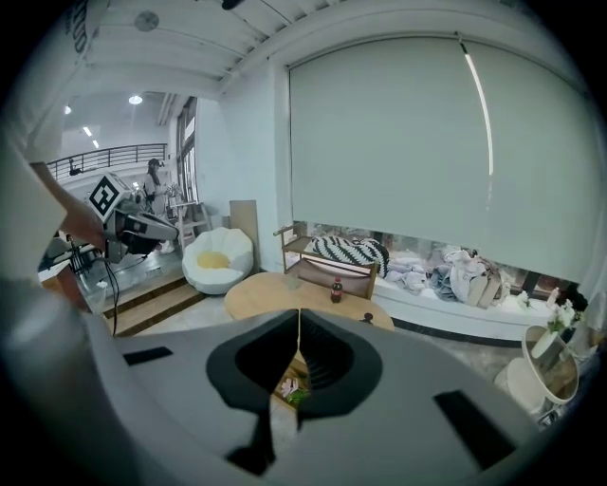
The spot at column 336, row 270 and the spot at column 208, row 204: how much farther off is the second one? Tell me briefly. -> The spot at column 208, row 204 is farther by 1.3m.
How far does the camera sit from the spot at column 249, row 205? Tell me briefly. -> 1.7m from the camera.
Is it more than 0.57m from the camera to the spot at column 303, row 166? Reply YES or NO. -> YES
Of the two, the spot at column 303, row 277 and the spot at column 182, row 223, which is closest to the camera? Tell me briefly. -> The spot at column 303, row 277 is nearer the lens.
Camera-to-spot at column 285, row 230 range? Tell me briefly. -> 1.1m from the camera.
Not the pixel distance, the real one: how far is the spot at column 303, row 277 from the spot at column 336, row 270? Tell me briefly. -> Straight line: 0.3m.
